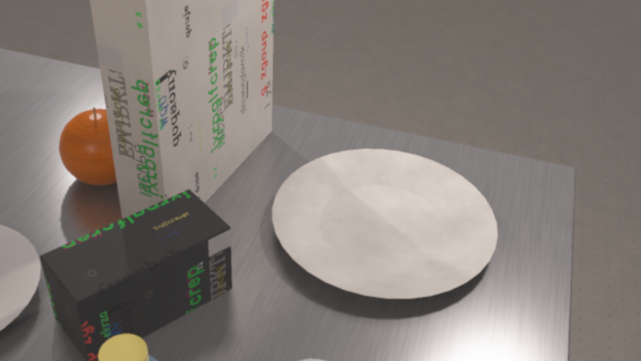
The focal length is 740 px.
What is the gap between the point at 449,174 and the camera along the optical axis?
76.8 centimetres

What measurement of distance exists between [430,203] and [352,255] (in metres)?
0.114

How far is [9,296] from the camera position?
24.15 inches

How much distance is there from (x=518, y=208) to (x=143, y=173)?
1.225 ft

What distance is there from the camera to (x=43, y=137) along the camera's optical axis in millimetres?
807

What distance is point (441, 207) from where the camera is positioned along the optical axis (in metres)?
0.742

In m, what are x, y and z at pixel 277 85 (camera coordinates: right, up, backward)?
(-0.139, 0.307, -2.404)

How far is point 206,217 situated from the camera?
1.997 feet

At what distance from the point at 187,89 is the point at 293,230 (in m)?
0.163

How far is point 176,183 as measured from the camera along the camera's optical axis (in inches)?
26.32

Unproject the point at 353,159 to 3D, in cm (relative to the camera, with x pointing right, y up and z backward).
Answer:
(3.4, 2.2, -78.2)

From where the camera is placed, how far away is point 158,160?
2.075 feet

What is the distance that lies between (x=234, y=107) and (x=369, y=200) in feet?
0.538

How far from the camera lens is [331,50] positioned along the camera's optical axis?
8.554ft

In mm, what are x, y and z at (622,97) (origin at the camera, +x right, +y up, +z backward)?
(999, 274, -2462)

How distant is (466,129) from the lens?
2262 mm
